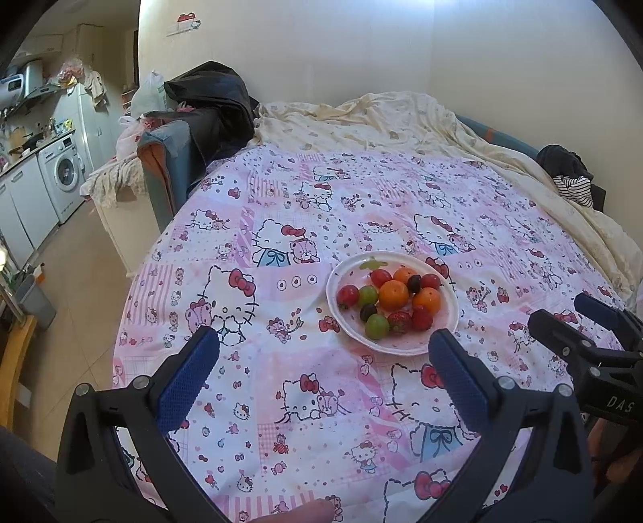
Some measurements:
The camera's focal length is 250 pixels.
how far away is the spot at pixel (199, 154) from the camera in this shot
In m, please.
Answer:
0.535m
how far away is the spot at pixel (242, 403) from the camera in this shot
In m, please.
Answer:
0.217m
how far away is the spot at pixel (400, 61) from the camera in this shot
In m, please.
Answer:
1.280m
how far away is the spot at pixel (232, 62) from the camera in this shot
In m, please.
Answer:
1.093m
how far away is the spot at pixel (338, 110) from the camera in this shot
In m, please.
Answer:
1.290m
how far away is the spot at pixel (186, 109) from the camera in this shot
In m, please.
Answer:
0.835m
